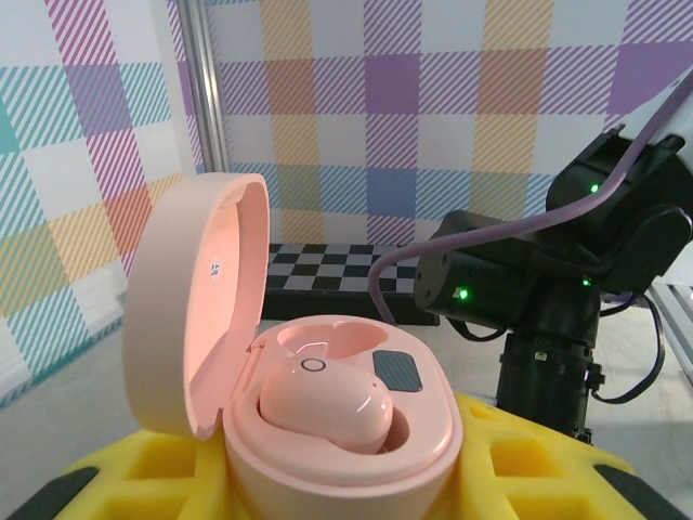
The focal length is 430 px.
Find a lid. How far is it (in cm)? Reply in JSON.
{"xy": [184, 302], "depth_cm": 5.4}
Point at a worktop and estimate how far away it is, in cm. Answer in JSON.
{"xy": [76, 394], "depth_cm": 48.3}
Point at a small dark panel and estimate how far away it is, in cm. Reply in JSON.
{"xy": [396, 372], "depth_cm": 8.0}
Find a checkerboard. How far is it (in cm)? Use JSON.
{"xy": [325, 265], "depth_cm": 66.5}
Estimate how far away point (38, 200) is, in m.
0.52
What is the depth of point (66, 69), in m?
0.53
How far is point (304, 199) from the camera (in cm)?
80.5
